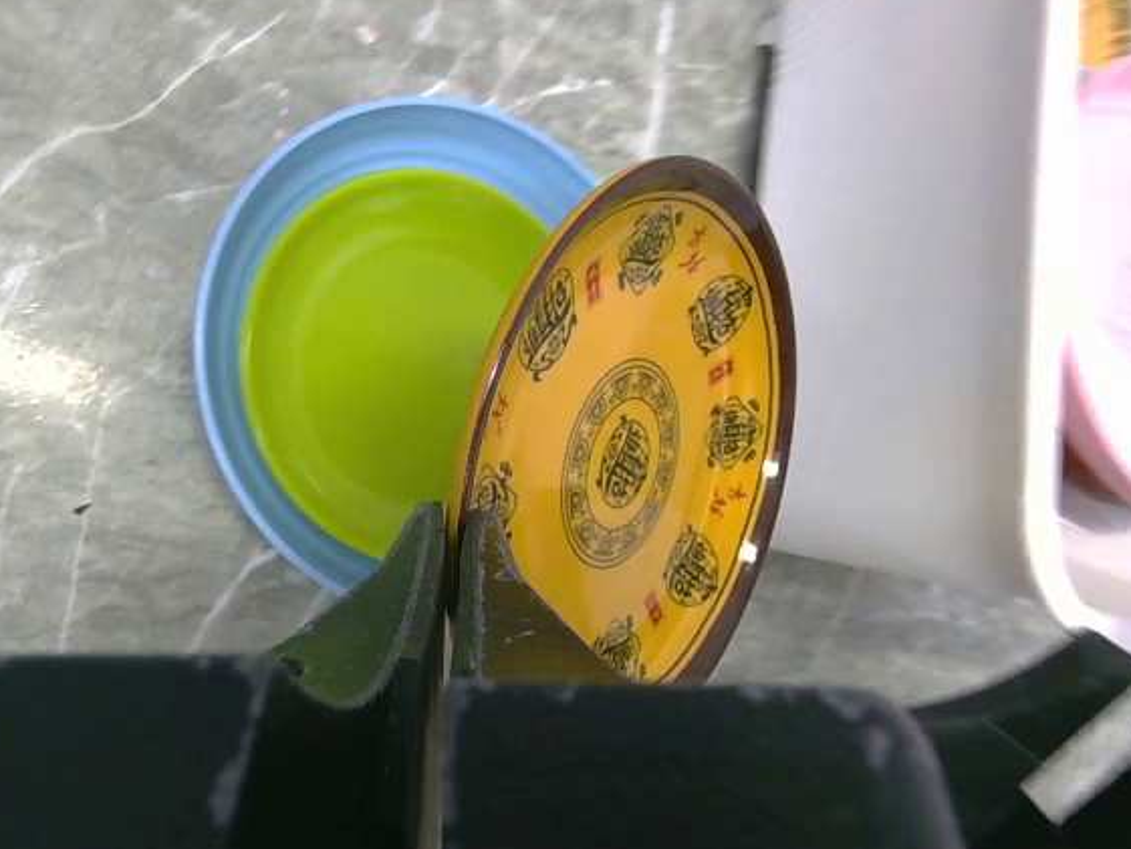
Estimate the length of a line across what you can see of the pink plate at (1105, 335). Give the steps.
Real size ≈ 16.2 cm
Edge pixels: (1103, 71), (1103, 484)
Size in the image = 484 − 71 = 413 px
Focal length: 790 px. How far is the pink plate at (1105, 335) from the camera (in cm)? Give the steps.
Depth = focal length × real size / size in the image = 790 × 16.2 / 413 = 31.0 cm
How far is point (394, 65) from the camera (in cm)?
32.1
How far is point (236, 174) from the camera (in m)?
0.29
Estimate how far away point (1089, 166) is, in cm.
31.8
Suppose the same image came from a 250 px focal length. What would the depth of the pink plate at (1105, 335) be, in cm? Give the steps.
Depth = focal length × real size / size in the image = 250 × 16.2 / 413 = 9.8 cm
